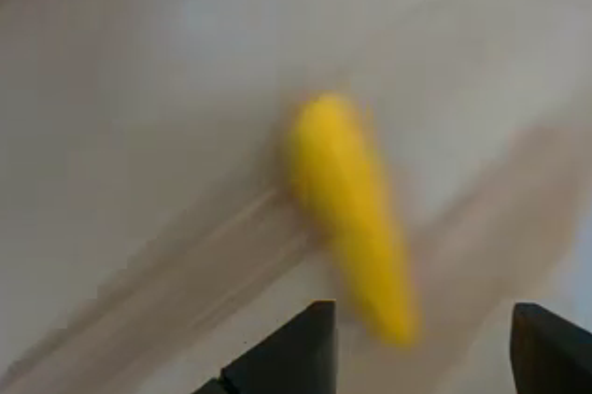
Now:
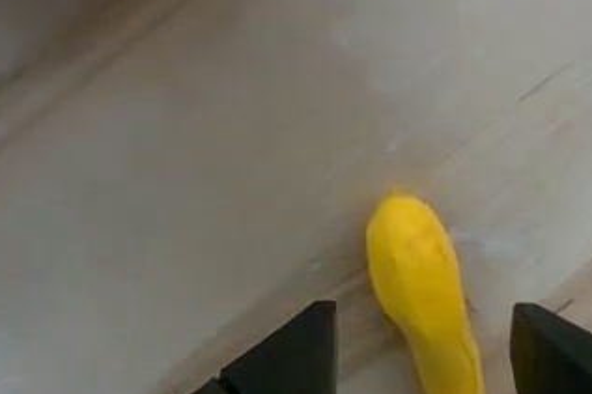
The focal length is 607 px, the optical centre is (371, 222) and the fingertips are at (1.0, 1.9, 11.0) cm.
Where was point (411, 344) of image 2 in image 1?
[338, 234]
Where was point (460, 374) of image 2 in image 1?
[384, 255]
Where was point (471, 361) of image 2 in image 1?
[395, 251]
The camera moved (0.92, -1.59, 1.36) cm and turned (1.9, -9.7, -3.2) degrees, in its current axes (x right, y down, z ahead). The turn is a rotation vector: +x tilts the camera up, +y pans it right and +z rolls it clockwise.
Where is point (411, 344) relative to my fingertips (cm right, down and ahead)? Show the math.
Same point in image 1: (338, 234)
Lens distortion: small
Without the rotation = (338, 234) rotated by (-1.9, 9.7, 3.2) degrees = (440, 255)
Parallax in y = 255 - 344 = -89 px
Pixels from centre = 255 - 222 = 33 px
Depth = (focal length * move down - pixels from centre * move ahead) / parallax = (607 * (-1.59) - 33 * 1.36) / (-89) = (-965.13 - 44.88) / (-89) = -1010.01 / (-89) = 11.3 cm
Right of the camera = (x - centre x) * depth / focal length = (411 - 371) * 11.3 / 607 = 0.7 cm
Down from the camera = (y - centre y) * depth / focal length = (344 - 222) * 11.3 / 607 = 2.3 cm
From the fingertips = (right, down, depth) - fingertips = (0.7, 2.3, 11.3) - (1.0, 1.9, 11.0) = (-0.3, 0.4, 0.3) cm
Between the fingers? yes
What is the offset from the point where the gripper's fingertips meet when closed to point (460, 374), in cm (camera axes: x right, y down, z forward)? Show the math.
Same point in image 1: (384, 255)
Lens distortion: small
Without the rotation = (384, 255) rotated by (-1.9, 9.7, 3.2) degrees = (486, 280)
Parallax in y = 280 - 374 = -94 px
Pixels from centre = 280 - 222 = 58 px
Depth = (focal length * move down - pixels from centre * move ahead) / parallax = (607 * (-1.59) - 58 * 1.36) / (-94) = (-965.13 - 78.88) / (-94) = -1044.01 / (-94) = 11.1 cm
Right of the camera = (x - centre x) * depth / focal length = (460 - 371) * 11.1 / 607 = 1.6 cm
Down from the camera = (y - centre y) * depth / focal length = (374 - 222) * 11.1 / 607 = 2.8 cm
From the fingertips = (right, down, depth) - fingertips = (1.6, 2.8, 11.1) - (1.0, 1.9, 11.0) = (0.6, 0.9, 0.1) cm
Between the fingers? yes
